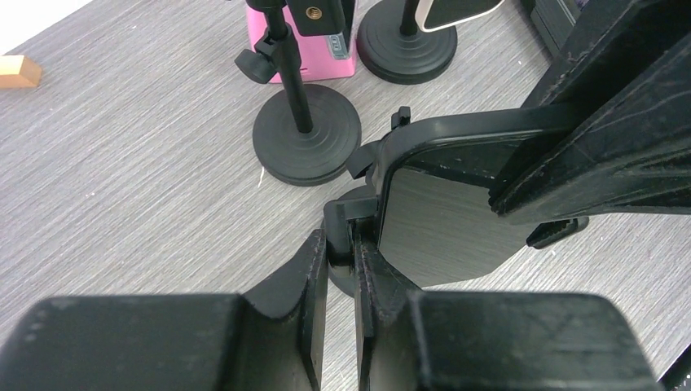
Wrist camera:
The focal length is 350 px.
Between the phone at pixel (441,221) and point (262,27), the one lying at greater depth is point (262,27).
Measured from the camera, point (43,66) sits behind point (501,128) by 13.0 inches.
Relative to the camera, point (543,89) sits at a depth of 3.5 inches.
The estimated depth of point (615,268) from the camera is 12.8 inches.
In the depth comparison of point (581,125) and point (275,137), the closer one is point (581,125).
